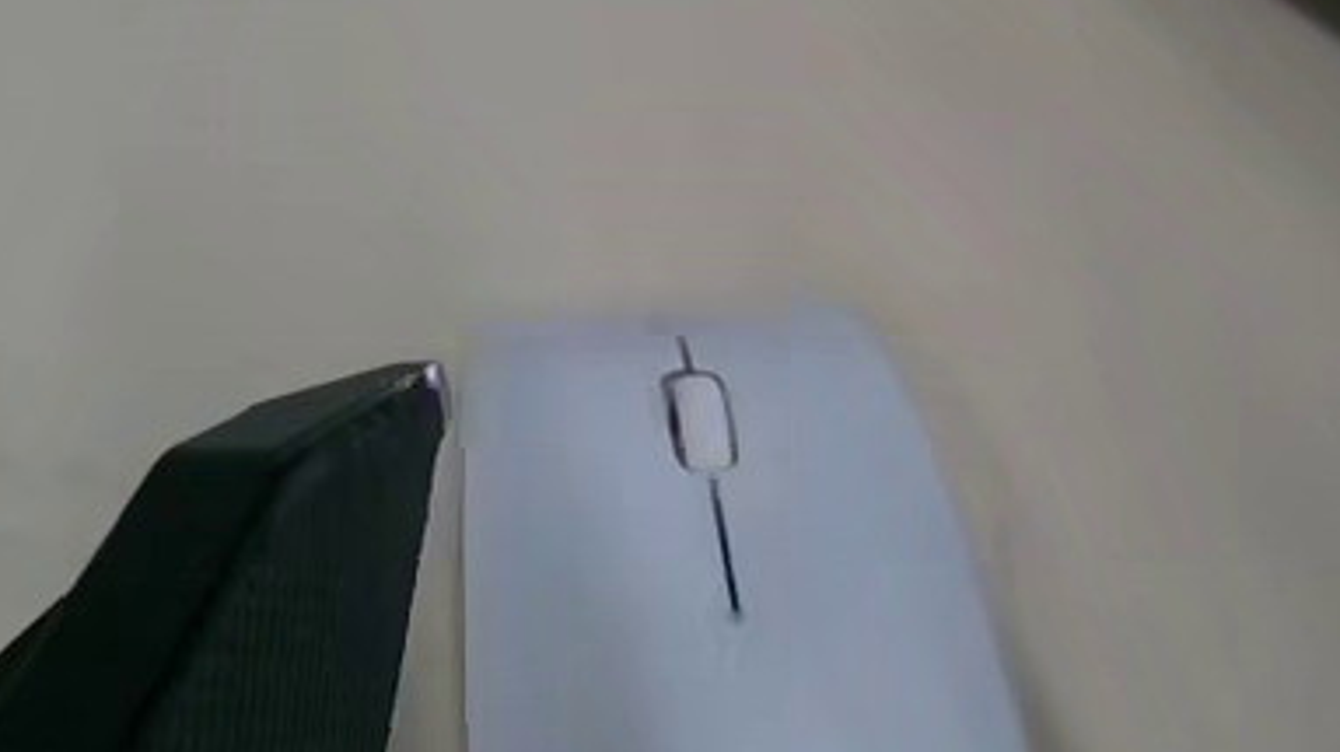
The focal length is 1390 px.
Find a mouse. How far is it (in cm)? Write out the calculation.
Position in the image: (746, 739)
Endpoints: (466, 742), (1014, 706)
Size in the image = sqrt((1014 - 466)**2 + (742 - 706)**2) = 549 px
Real size ~ 5.6 cm
Depth = focal length * real size / size in the image = 1390 * 5.6 / 549 = 14.2 cm
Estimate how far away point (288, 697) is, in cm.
7.3
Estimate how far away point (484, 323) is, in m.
0.188
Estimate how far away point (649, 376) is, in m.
0.172
